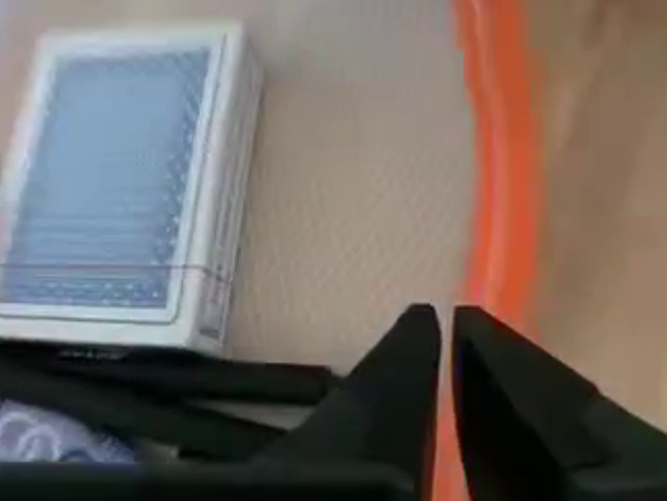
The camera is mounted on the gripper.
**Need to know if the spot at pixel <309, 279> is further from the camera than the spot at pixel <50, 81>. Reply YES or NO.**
NO

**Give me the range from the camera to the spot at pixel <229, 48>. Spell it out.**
nineteen centimetres

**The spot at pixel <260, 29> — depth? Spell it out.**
twenty-one centimetres

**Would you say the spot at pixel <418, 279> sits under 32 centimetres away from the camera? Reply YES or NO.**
YES

